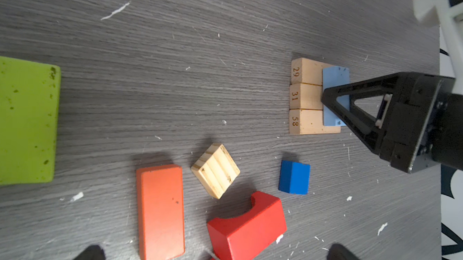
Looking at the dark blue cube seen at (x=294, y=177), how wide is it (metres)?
Approximately 0.032 metres.

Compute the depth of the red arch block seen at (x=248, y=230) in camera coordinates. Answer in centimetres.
Approximately 18.0 centimetres.

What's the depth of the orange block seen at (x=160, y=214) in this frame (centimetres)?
Approximately 15.6 centimetres.

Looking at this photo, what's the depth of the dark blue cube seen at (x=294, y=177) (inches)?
Approximately 9.1 inches.

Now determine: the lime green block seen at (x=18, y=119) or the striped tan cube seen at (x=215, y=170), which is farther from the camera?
The striped tan cube.

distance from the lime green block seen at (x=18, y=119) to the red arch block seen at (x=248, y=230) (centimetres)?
Approximately 16.2 centimetres.

